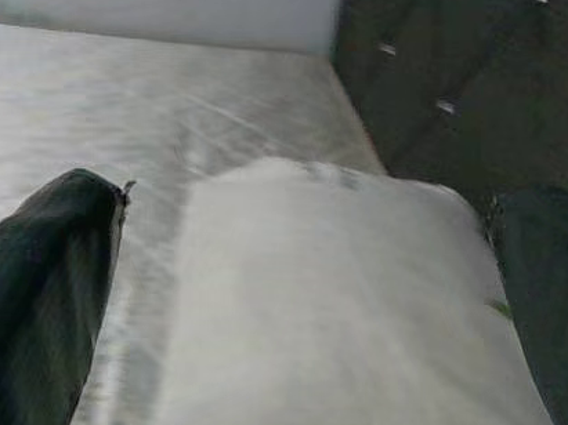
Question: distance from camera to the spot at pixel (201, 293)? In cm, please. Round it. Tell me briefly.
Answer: Around 48 centimetres.

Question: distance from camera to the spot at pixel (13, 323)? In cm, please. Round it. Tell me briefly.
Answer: Around 6 centimetres.

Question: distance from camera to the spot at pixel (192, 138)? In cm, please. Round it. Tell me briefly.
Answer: Around 95 centimetres.

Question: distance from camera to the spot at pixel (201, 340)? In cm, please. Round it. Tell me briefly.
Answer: Around 43 centimetres.

